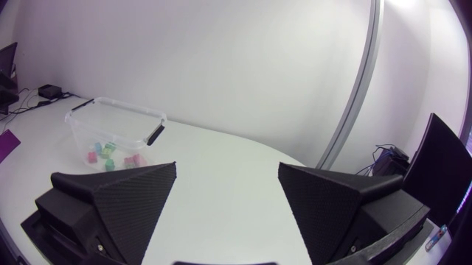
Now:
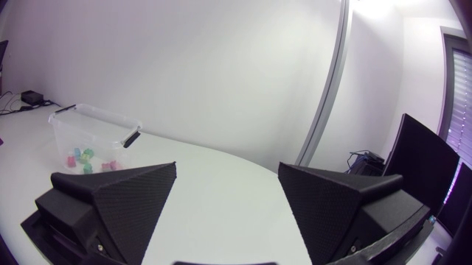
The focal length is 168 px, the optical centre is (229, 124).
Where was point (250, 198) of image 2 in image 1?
[277, 192]
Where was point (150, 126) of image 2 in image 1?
[178, 114]
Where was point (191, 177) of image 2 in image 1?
[218, 170]
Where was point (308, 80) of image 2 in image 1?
[339, 68]
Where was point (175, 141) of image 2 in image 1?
[202, 129]
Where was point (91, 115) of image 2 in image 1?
[112, 109]
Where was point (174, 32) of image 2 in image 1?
[197, 17]
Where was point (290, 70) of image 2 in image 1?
[321, 57]
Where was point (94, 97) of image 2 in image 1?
[116, 86]
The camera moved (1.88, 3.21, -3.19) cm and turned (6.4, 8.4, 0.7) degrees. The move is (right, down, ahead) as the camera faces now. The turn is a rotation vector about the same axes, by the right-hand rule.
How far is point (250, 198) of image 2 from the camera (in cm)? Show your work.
Same point in image 1: (277, 192)
Lens distortion: too large to triangulate
Estimated depth ≈ 56.3 cm
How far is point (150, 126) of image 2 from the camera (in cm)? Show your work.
Same point in image 1: (178, 114)
Lens distortion: too large to triangulate
Estimated depth ≈ 81.5 cm
